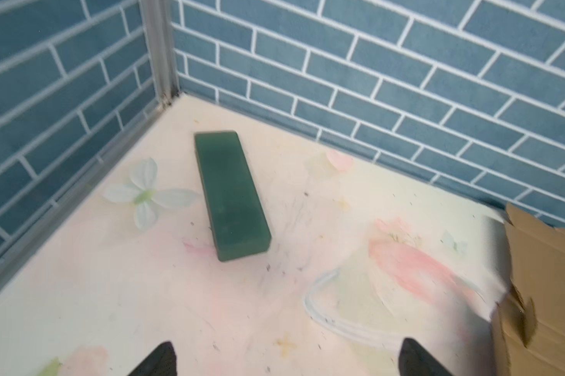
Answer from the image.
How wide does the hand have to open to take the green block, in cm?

7.0 cm

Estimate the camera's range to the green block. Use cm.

35.1 cm

